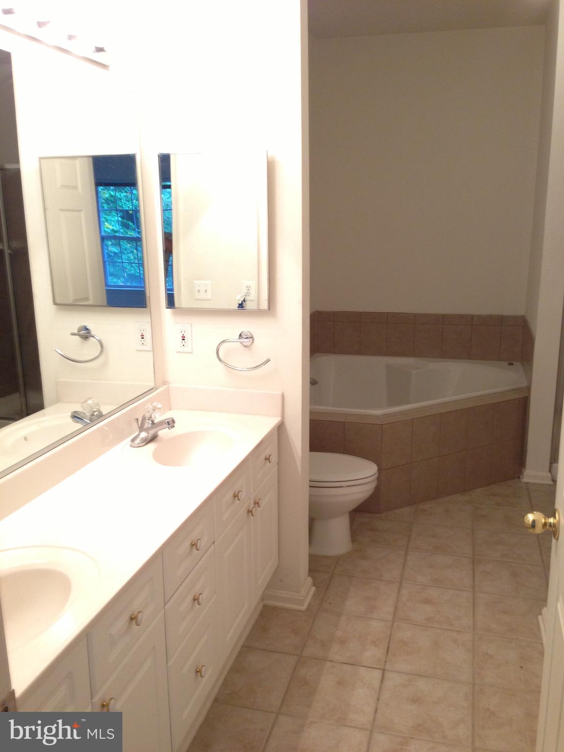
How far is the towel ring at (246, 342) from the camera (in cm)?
275.1
